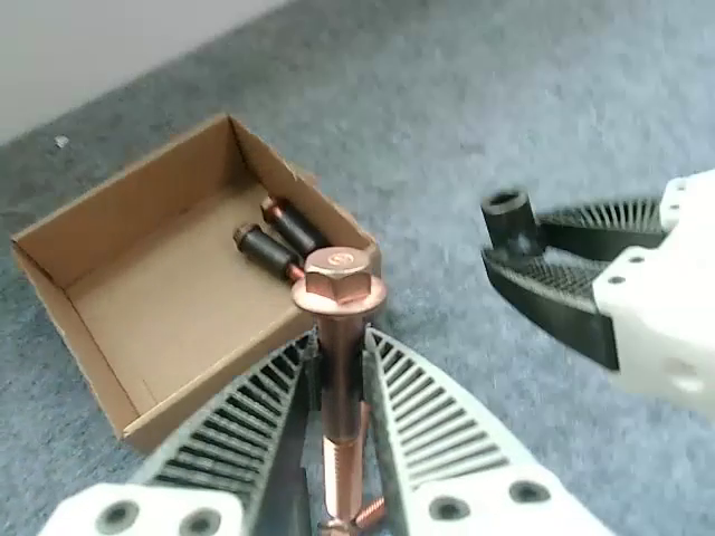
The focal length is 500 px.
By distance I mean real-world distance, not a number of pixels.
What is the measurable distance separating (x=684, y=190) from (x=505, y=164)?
0.198m

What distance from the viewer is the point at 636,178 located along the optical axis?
0.344 meters

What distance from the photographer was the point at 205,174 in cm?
34.9

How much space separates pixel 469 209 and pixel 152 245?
0.217 m

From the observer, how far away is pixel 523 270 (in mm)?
184

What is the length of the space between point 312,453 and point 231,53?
355 mm

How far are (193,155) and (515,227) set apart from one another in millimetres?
227

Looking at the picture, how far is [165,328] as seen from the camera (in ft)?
1.010

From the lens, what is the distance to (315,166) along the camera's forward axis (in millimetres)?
372

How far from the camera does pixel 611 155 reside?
14.03 inches

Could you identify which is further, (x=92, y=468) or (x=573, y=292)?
(x=92, y=468)

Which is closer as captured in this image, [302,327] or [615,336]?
[615,336]

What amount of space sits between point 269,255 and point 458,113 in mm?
189

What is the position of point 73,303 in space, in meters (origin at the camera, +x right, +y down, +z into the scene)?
(-0.181, 0.022, 0.321)

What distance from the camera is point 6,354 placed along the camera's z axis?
1.016ft

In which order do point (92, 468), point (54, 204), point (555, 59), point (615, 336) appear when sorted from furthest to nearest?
point (555, 59) → point (54, 204) → point (92, 468) → point (615, 336)

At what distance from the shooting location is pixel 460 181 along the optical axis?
1.162 ft

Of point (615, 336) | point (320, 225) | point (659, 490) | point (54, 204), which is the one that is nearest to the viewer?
point (615, 336)

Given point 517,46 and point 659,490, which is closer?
point 659,490

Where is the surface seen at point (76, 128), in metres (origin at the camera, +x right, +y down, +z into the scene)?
(-0.230, -0.114, 0.414)

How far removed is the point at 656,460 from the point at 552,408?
0.053 metres

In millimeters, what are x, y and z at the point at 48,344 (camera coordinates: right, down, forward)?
(-190, 47, 311)

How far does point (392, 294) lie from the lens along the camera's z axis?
311mm
